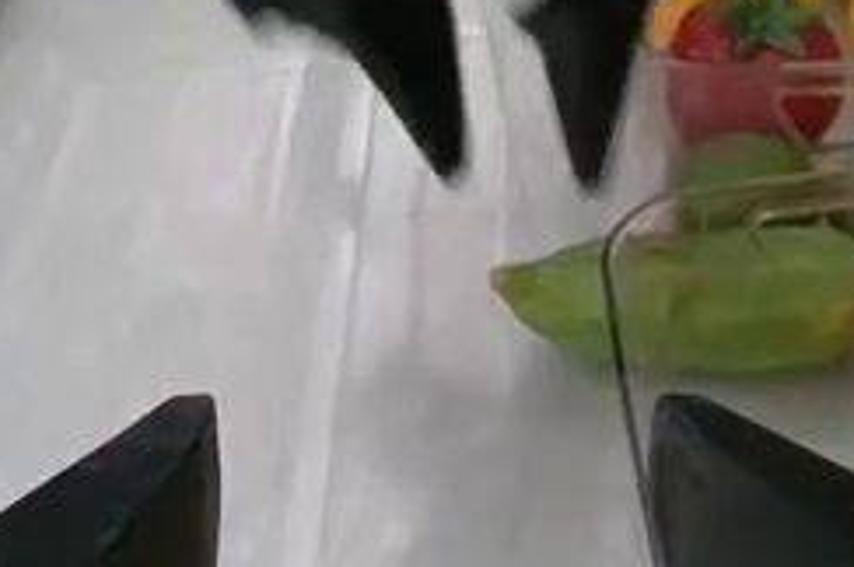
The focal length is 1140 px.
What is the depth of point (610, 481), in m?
0.368
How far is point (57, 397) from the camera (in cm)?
43.4
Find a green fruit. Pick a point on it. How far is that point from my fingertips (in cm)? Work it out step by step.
Where the fingertips would meet: at (434, 454), depth ≈ 11.0 cm
Green fruit: at (750, 159), depth ≈ 39.9 cm
Forward = object depth − fingertip depth = 39.9 − 11.0 = 28.9 cm
Right of the fingertips ≈ 13.8 cm
Down from the fingertips ≈ -5.3 cm
Distance = √(forward² + right² + down²) = √(28.9² + 13.8² + (-5.3)²) = 32.5 cm
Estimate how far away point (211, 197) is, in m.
0.504
